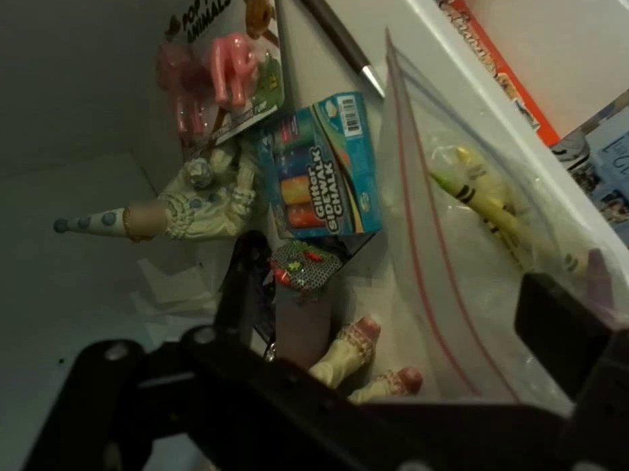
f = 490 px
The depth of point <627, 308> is 24.4 cm.
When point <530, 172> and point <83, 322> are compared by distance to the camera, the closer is point <530, 172>.
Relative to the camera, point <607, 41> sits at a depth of 46.7 cm.
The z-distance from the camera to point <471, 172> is 26.8 cm.
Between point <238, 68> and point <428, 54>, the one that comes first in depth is point <428, 54>.
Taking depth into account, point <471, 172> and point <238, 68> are 17.5 cm apart.
